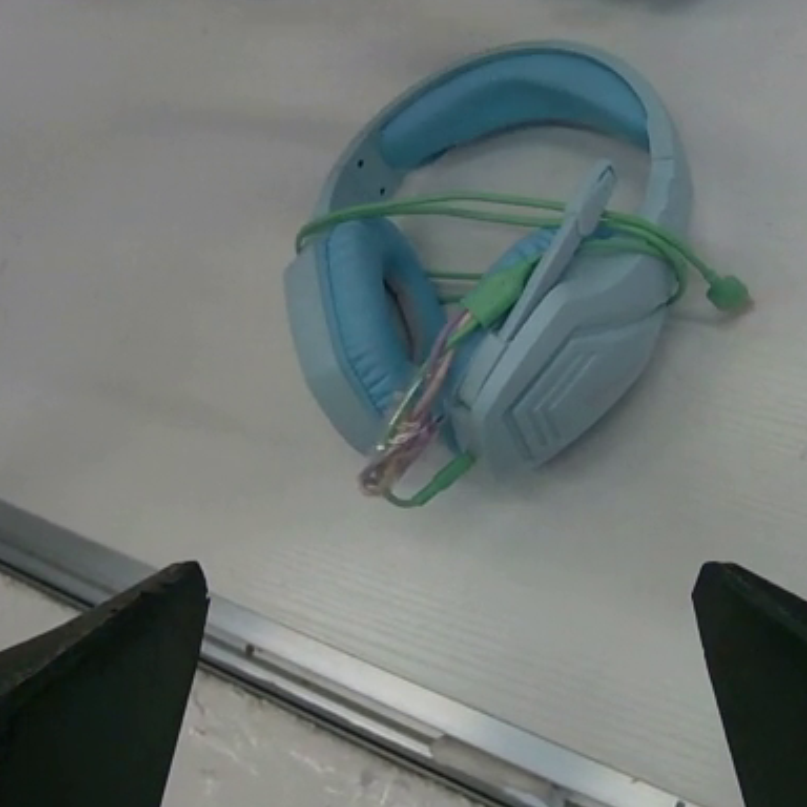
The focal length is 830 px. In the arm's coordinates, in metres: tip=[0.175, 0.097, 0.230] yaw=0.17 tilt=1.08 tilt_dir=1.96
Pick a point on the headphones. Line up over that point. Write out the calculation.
Headphones: pixel (501, 373)
Where the gripper would land: (658, 594)
Error right in the picture: about -0.042 m
Error up in the picture: about 0.083 m
Picture right, in the arm's axes = (cos(yaw), sin(yaw)) = (cos(0.17), sin(0.17)) = (0.986, 0.169)
Picture up, in the arm's axes = (-sin(yaw), cos(yaw)) = (-0.169, 0.986)
Move = error right * picture right + error up * picture up = -0.042 * (0.986, 0.169) + 0.083 * (-0.169, 0.986) = (-0.055, 0.075) m
Target = tip + move = (0.175, 0.097) + (-0.055, 0.075) = (0.120, 0.172) m
Length of the move = sqrt((-0.055)^2 + 0.075^2) = 0.093 m
Lined up to begin with (within 0.02 m)? 0.093 >= 0.02, so no
